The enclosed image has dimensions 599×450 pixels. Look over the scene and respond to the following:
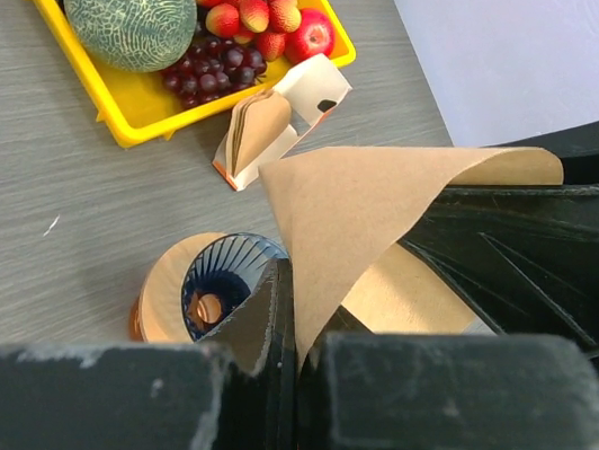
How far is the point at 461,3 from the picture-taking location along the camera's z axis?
77.3 centimetres

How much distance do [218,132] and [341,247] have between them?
474 millimetres

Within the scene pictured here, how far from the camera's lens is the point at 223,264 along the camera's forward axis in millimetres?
350

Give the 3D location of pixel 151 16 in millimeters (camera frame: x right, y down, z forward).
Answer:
(-133, -187, 391)

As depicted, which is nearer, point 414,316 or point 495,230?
point 495,230

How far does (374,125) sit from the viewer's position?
714mm

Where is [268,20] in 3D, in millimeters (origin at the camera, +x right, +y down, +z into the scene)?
(-37, -241, 516)

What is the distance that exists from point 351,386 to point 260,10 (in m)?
0.538

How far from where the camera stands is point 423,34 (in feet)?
2.766

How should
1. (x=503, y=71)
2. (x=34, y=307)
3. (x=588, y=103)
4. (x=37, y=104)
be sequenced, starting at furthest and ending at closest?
(x=503, y=71)
(x=588, y=103)
(x=37, y=104)
(x=34, y=307)

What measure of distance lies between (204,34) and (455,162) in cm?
48.5

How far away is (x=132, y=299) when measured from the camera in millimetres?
453

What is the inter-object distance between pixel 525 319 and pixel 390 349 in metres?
0.137

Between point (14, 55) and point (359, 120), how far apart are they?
46.4 cm

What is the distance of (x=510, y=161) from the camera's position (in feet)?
0.434

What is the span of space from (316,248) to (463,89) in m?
0.801

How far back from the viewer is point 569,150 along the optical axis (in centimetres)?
13.4

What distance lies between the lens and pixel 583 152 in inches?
5.16

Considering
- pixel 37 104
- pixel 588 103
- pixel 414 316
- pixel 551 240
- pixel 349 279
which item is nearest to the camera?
pixel 349 279

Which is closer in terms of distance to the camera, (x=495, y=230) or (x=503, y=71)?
(x=495, y=230)

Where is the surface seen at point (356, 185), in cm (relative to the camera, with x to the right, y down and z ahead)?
(1.6, -1.1, 12.7)

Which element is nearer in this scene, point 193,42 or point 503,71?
point 193,42

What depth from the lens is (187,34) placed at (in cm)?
43.5
